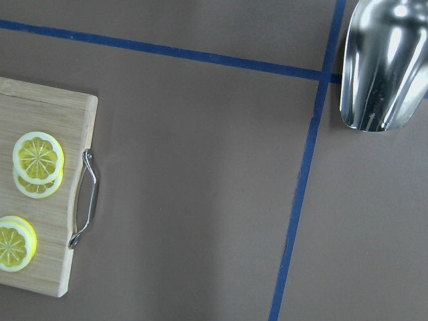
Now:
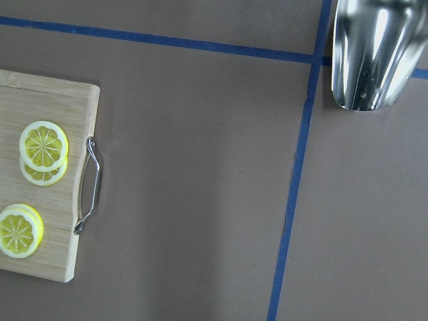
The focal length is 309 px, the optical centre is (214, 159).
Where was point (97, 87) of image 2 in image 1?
[96, 98]
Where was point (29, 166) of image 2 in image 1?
[22, 178]
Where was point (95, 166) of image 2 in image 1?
[92, 180]
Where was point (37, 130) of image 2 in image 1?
[32, 141]
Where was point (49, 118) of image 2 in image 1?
[44, 129]
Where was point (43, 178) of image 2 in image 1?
[37, 191]
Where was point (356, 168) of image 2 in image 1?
[361, 189]
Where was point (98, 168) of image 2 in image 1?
[95, 182]
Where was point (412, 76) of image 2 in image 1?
[425, 97]
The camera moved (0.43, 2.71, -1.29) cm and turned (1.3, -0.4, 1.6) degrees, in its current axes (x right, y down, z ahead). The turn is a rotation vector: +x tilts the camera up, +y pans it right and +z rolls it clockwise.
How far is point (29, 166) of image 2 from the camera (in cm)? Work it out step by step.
Same point in image 1: (22, 178)
Lens distortion: small
Without the rotation = (22, 178) rotated by (-1.3, 0.4, -1.6) degrees = (25, 190)
Shift in y = 190 − 166 = 24 px
Pixels from centre = 190 − 159 = 31 px
Depth = (focal length × move down − pixels from centre × move ahead) ÷ shift = (309 × 2.71 − 31 × (-1.29)) ÷ 24 = (837.39 − (-39.99)) ÷ 24 = 877.38 ÷ 24 = 36.6 cm
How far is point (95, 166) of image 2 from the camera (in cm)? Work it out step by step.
Same point in image 1: (92, 180)
Lens distortion: small
Without the rotation = (92, 180) rotated by (-1.3, 0.4, -1.6) degrees = (95, 190)
Shift in y = 190 − 166 = 24 px
Pixels from centre = 190 − 159 = 31 px
Depth = (focal length × move down − pixels from centre × move ahead) ÷ shift = (309 × 2.71 − 31 × (-1.29)) ÷ 24 = (837.39 − (-39.99)) ÷ 24 = 877.38 ÷ 24 = 36.6 cm
